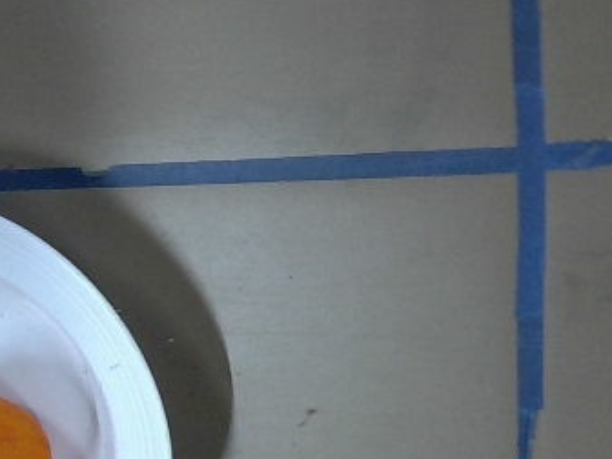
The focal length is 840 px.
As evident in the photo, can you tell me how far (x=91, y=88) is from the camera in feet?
1.183

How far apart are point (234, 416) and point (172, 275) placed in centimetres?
7.2

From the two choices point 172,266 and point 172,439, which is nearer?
point 172,266

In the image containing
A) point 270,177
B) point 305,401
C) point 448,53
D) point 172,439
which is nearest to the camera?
point 448,53

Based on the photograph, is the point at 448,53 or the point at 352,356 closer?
the point at 448,53

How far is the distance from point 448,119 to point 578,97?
4.6 centimetres

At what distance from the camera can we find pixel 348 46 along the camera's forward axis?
0.327 metres

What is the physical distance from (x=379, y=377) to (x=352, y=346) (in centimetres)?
1.8

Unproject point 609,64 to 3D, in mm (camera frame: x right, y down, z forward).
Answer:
(106, -58, 305)

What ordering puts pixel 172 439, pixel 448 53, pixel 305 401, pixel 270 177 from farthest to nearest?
pixel 172 439 > pixel 305 401 > pixel 270 177 > pixel 448 53

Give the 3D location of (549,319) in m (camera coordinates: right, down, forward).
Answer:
(0.095, 0.035, 0.333)

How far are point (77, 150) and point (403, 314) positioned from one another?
0.523 feet

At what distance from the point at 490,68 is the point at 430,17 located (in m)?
0.029

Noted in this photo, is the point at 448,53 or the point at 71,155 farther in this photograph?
the point at 71,155

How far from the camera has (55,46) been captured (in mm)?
360

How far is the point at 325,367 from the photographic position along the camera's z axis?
1.198 feet

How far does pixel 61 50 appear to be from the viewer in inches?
14.16

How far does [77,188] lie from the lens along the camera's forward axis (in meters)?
0.375

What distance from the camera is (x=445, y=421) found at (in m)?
0.356

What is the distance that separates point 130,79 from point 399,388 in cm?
17.4

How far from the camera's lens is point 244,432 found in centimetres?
38.5

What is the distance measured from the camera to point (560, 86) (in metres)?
0.311

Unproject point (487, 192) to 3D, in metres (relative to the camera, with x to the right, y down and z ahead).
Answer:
(0.069, -0.014, 0.328)
